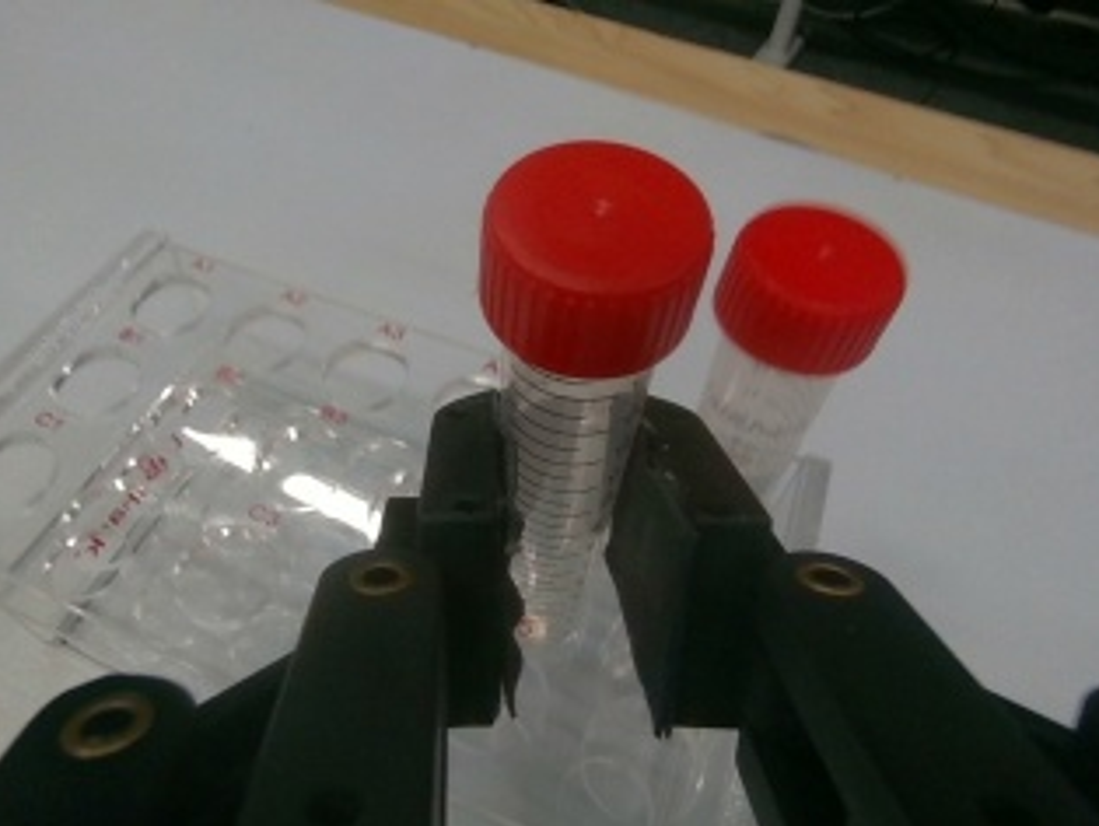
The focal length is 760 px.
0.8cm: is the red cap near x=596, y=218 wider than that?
yes

